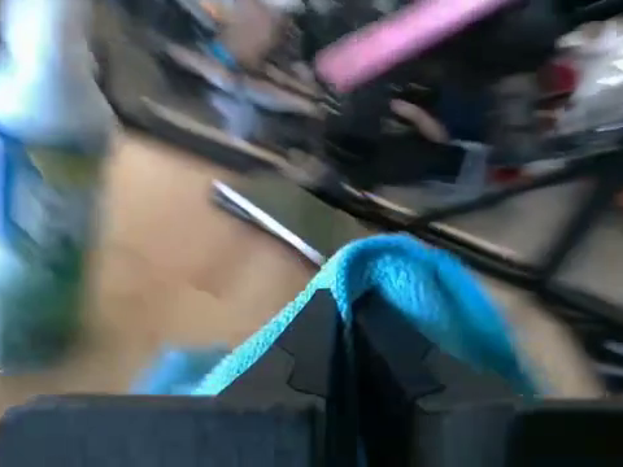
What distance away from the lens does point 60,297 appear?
250 millimetres

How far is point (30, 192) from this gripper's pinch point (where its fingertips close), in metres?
0.178

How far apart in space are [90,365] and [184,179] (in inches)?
13.64

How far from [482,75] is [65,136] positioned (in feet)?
0.727

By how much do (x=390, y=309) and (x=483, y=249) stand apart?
2.049ft

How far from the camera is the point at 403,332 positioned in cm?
7.9

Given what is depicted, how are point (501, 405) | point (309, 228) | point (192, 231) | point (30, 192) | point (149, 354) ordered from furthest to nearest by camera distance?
point (309, 228)
point (192, 231)
point (149, 354)
point (30, 192)
point (501, 405)

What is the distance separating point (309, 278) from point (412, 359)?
402mm

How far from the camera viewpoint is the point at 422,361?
0.223 feet

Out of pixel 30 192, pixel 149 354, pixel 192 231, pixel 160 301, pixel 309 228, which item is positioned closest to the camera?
pixel 30 192

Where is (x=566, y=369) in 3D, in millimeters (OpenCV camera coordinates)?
(311, 166, 518)

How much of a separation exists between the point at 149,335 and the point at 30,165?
15.6 cm

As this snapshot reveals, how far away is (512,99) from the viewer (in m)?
0.244

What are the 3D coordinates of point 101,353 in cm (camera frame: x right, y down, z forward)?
(-14.2, 8.1, 27.7)

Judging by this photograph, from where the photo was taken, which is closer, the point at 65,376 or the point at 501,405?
the point at 501,405

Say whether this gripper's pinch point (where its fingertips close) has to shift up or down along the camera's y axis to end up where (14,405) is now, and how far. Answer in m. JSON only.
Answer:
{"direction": "down", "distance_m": 0.076}

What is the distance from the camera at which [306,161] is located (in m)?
0.671

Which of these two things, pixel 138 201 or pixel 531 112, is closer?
pixel 531 112

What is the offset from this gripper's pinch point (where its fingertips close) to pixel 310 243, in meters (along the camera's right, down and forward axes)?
(-0.008, -0.008, 0.388)

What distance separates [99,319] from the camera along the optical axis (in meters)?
0.300

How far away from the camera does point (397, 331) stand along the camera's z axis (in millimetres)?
80

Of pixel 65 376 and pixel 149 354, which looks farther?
pixel 149 354

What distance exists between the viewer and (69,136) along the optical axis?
0.663 ft

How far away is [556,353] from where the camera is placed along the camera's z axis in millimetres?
546

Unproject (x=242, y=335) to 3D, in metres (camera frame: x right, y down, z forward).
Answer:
(-0.058, 0.084, 0.346)

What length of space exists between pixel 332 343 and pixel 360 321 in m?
0.011

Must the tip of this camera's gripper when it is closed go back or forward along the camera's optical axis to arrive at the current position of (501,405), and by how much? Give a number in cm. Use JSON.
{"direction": "back", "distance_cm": 7.4}
